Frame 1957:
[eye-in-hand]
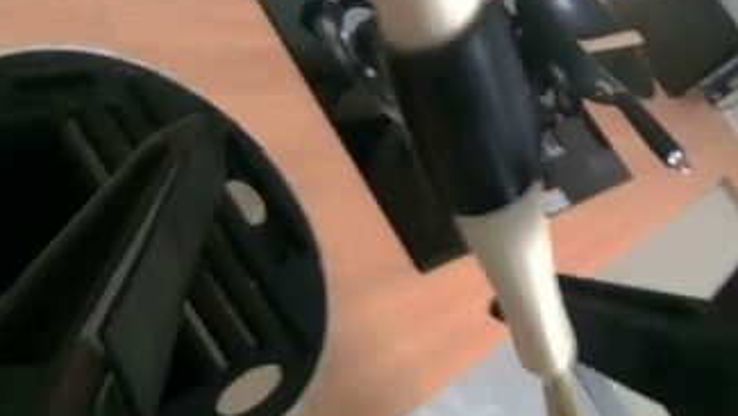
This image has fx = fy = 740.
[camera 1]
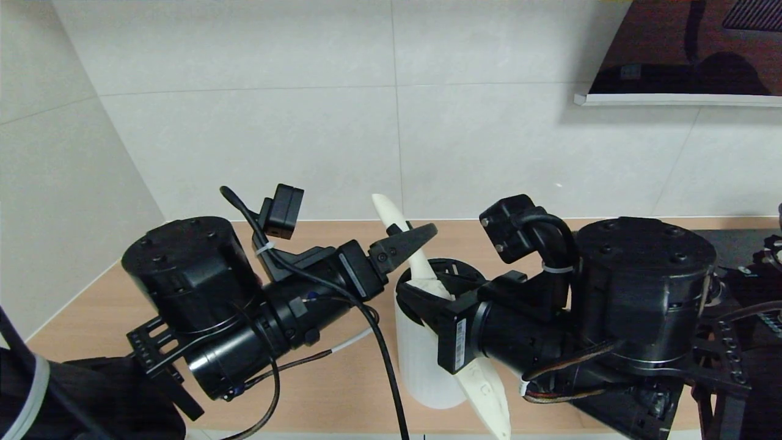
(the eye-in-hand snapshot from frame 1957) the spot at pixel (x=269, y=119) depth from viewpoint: 689 mm
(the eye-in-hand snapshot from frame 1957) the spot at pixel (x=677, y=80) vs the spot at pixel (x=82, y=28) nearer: the spot at pixel (x=82, y=28)
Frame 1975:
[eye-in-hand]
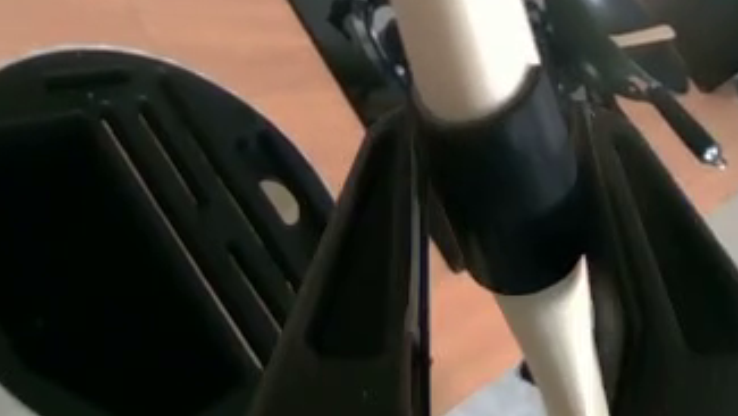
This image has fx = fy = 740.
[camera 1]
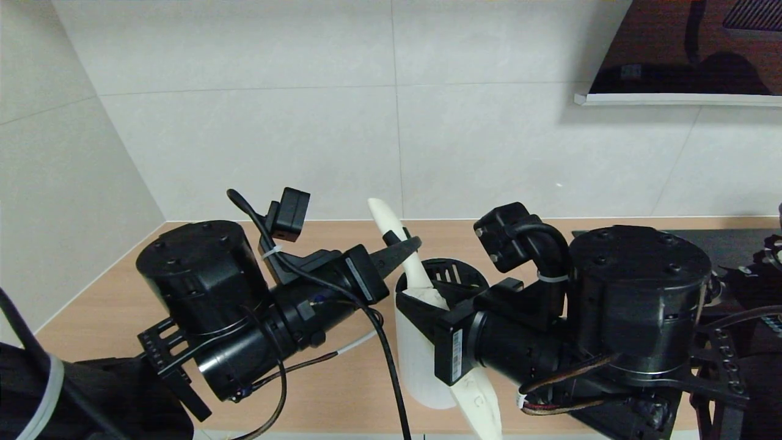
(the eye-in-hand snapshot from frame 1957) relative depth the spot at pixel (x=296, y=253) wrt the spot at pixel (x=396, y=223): -461 mm
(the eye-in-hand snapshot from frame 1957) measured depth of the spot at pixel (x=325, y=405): 540 mm
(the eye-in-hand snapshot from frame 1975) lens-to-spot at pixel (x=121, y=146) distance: 240 mm
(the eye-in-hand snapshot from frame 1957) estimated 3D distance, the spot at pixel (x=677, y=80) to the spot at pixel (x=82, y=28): 1380 mm
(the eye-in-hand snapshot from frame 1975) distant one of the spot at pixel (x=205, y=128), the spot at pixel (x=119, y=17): the spot at pixel (x=119, y=17)
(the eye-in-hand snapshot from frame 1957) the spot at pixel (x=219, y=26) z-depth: 720 mm
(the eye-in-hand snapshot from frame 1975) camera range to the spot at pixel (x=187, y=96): 261 mm
